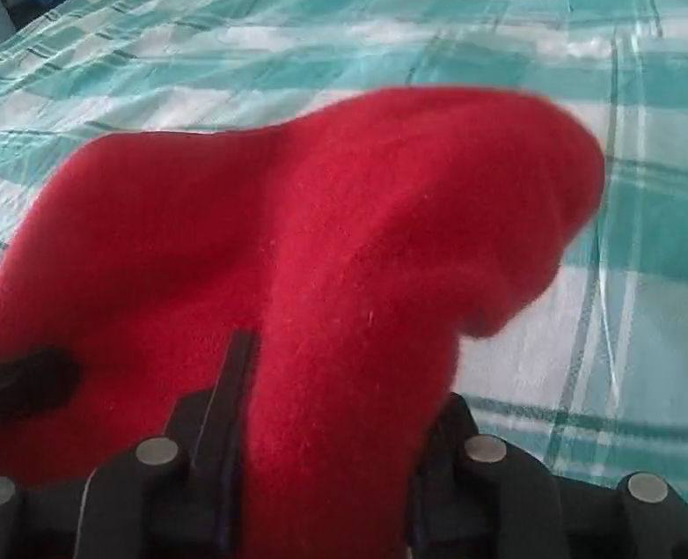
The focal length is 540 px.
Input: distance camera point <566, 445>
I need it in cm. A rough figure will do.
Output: 21 centimetres.
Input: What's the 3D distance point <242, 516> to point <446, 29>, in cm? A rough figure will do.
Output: 53 centimetres.
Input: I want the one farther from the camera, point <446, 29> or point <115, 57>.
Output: Point <115, 57>.
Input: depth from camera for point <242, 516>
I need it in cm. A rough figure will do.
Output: 7 centimetres.
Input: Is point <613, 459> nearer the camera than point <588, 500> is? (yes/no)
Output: No.
